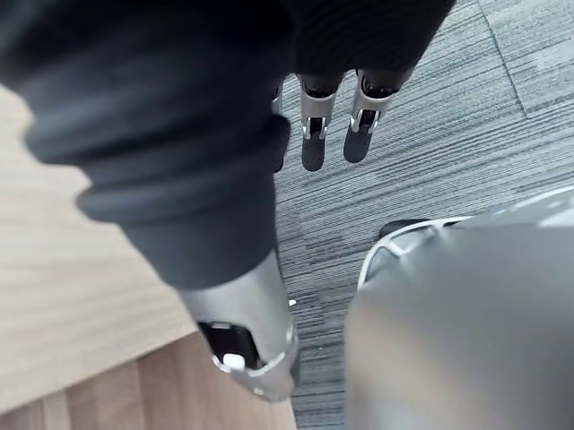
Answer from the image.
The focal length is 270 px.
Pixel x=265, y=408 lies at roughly 56.2 centimeters from the camera.
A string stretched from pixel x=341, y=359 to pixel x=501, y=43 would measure 70.9 centimeters.
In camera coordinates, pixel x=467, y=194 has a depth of 52.2 centimeters.
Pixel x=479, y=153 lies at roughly 51.9 centimeters from the camera.
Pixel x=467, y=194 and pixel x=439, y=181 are 5.5 centimeters apart.
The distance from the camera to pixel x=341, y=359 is 58.2 centimeters.
